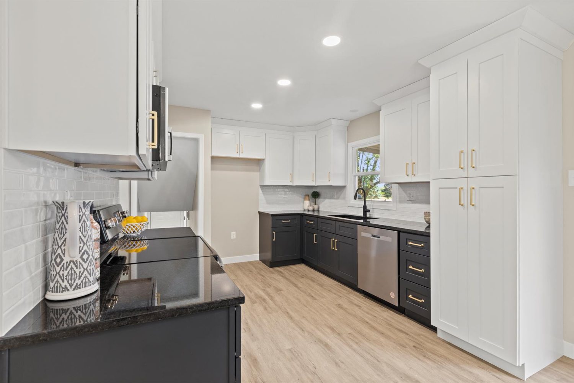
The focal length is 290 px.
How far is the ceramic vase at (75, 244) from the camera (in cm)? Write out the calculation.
Opposite edges: (75, 200), (69, 300)
True span: about 32.0 cm
Span in pixels = sqrt((75 - 69)^2 + (300 - 200)^2) = 100 px
Distance = focal length * true span / span in pixels = 290 * 32.0 / 100 = 92.8 cm
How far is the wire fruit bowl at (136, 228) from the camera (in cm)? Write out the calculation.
Opposite edges: (121, 230), (147, 228)
True span: about 19.8 cm
Span in pixels = sqrt((147 - 121)^2 + (230 - 228)^2) = 26 px
Distance = focal length * true span / span in pixels = 290 * 19.8 / 26 = 220.8 cm
